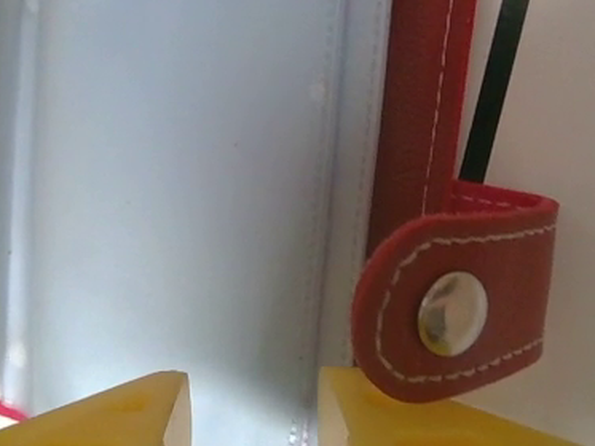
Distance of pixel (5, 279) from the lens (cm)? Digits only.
11.9
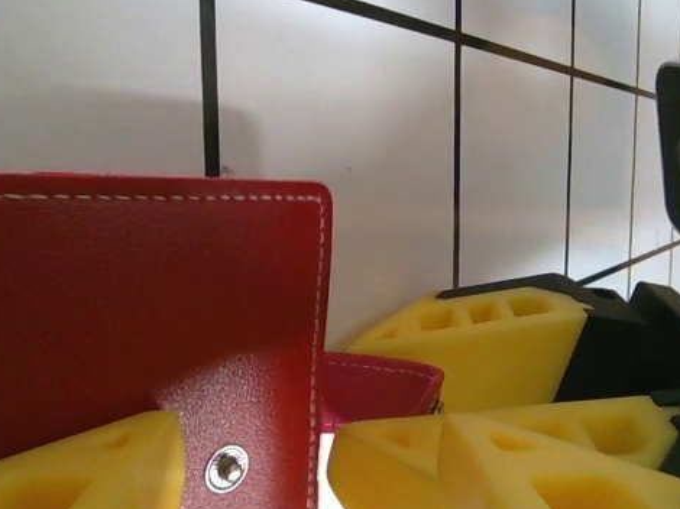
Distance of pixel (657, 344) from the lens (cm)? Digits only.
14.8
